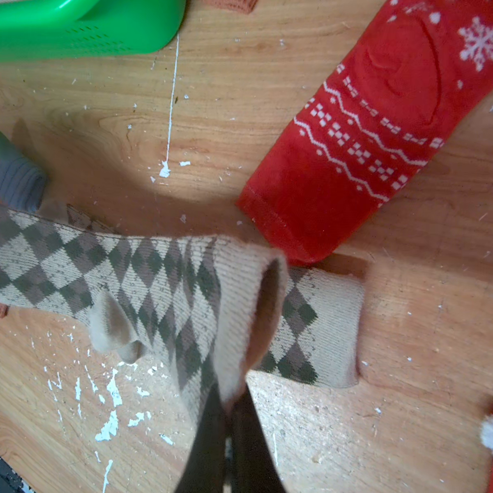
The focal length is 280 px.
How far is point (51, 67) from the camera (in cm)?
31.0
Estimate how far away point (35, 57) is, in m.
0.30
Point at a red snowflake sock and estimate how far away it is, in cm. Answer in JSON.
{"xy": [377, 127], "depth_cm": 17.3}
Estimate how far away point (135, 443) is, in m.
0.25
